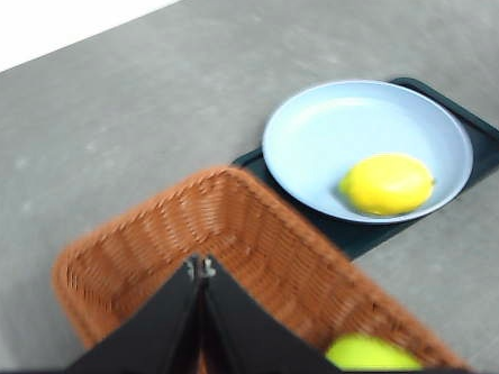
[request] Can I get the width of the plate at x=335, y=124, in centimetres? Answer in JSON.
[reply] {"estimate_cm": 20.3}
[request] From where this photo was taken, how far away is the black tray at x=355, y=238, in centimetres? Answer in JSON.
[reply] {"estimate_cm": 47.4}
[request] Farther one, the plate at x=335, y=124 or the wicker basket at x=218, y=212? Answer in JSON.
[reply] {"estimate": "plate"}
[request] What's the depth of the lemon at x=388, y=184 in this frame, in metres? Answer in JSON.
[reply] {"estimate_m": 0.455}
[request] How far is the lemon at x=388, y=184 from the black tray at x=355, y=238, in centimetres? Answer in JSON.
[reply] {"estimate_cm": 5.9}
